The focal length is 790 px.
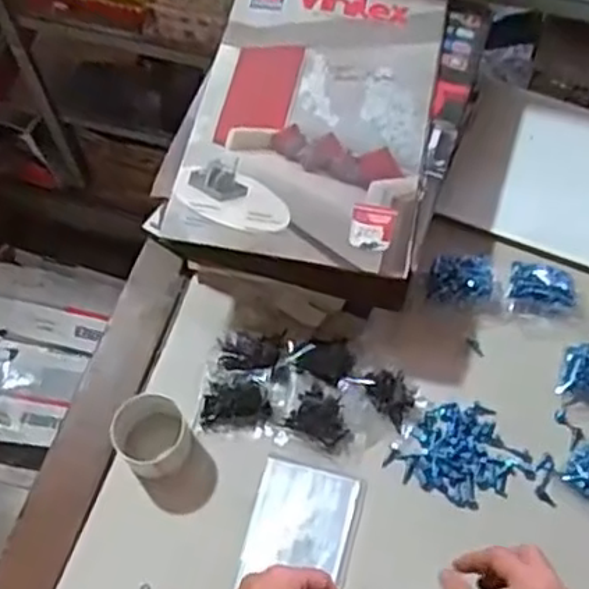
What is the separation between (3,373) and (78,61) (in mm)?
594

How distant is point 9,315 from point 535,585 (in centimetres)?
119.9

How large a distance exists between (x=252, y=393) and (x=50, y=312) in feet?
2.85

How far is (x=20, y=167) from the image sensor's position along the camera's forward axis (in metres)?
1.41

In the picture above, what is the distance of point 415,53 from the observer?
0.76m

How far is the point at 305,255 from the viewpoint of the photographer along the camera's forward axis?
653mm

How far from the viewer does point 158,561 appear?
2.173ft

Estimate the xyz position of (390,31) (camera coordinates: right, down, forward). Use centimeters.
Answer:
(9.4, -25.8, 77.5)

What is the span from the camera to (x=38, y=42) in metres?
1.21

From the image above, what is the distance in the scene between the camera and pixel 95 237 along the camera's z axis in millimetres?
1450

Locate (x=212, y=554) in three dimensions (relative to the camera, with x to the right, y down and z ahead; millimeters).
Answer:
(-69, 218, 662)

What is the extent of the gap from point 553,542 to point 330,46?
495 millimetres

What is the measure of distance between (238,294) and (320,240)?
4.25 inches

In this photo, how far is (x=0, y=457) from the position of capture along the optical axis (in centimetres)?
148.7

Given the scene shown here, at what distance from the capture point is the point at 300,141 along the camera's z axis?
70.8cm

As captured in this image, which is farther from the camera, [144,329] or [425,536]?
[144,329]

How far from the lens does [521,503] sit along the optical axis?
673 millimetres

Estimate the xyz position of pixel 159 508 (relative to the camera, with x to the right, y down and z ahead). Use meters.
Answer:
(-0.116, 0.184, 0.680)

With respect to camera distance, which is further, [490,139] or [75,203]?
[75,203]

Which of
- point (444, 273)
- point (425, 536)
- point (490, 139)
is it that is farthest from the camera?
point (490, 139)

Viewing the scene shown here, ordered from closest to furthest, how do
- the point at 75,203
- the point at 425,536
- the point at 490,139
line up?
the point at 425,536, the point at 490,139, the point at 75,203

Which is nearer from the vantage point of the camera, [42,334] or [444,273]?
[444,273]

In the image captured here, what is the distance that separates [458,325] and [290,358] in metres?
0.16
